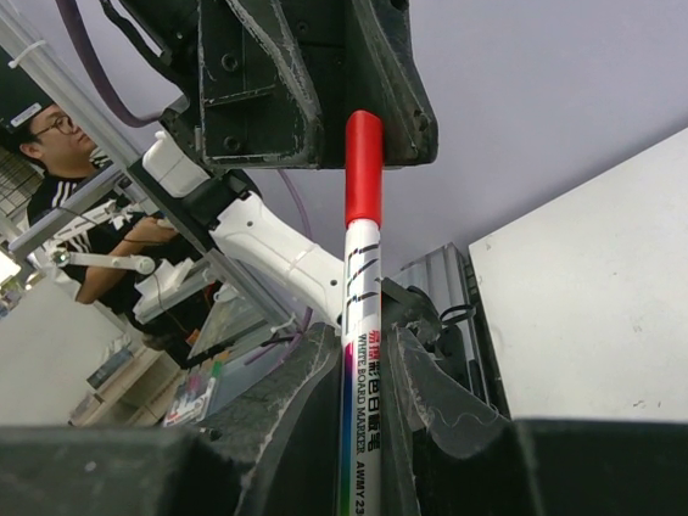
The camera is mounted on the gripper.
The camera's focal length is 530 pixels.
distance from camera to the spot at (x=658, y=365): 434 millimetres
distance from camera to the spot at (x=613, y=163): 710 millimetres
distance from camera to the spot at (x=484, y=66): 659 millimetres
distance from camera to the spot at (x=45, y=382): 2499 millimetres
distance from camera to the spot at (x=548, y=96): 673 millimetres
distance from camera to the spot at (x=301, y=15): 212 millimetres
